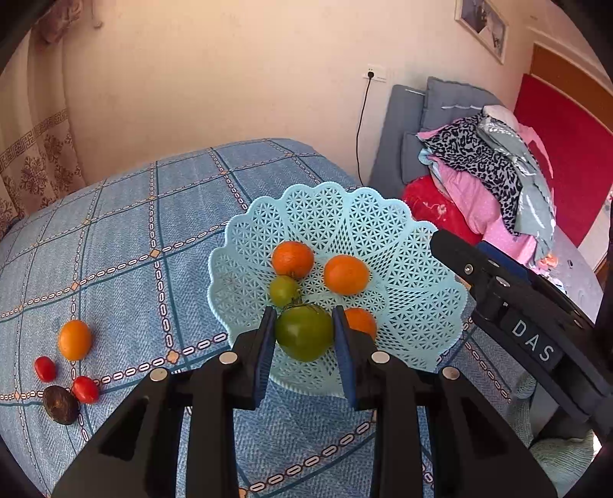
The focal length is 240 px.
Suppose the orange fruit located at (292, 258) and the green tomato located at (303, 329) traded spots. Would the orange fruit located at (292, 258) then be farther from the camera than the green tomato located at (303, 329)? Answer: No.
If the orange fruit located at (292, 258) is ranked as more distant from the camera than the green tomato located at (303, 329), is that ranking wrong or correct? Answer: Correct.
